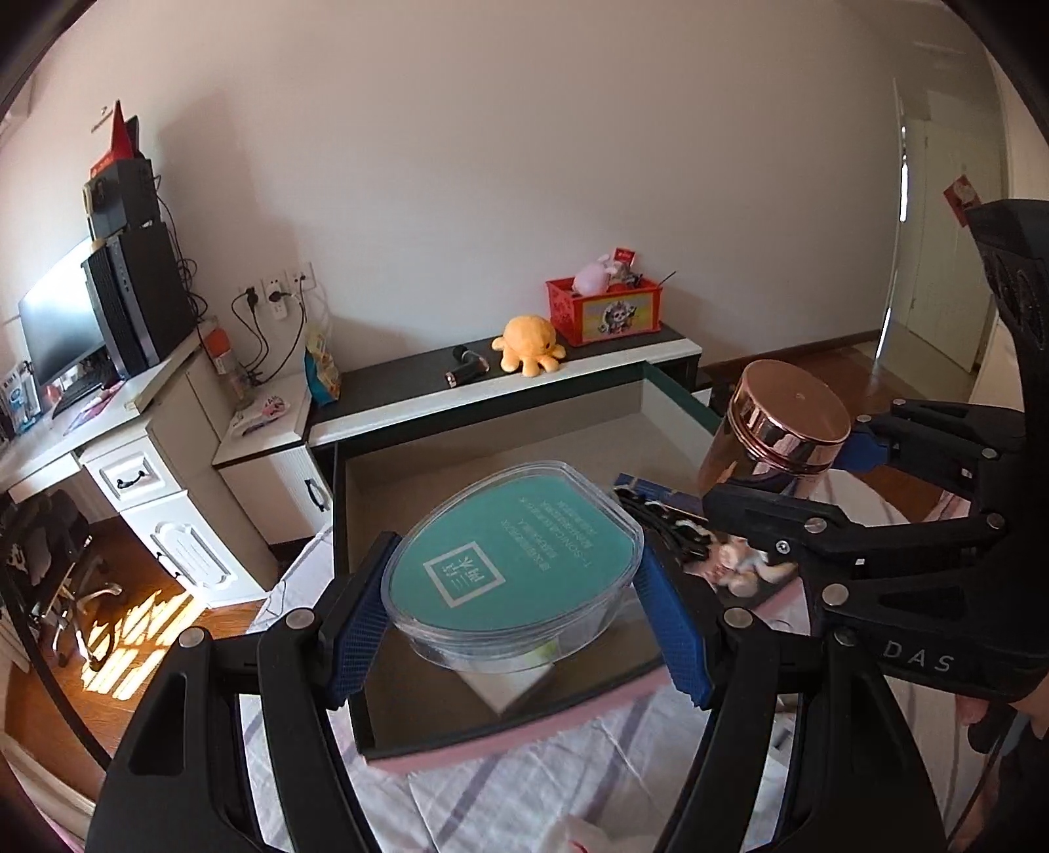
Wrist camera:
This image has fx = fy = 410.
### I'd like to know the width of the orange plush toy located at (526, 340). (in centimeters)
17.7 cm.

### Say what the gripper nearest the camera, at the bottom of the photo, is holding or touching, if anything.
It is holding a clear plastic container with a teal top.

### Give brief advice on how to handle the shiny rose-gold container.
Grip gently to avoid scratching it.

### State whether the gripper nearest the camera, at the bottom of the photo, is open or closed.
Its jaws are partly open, spread around an object.

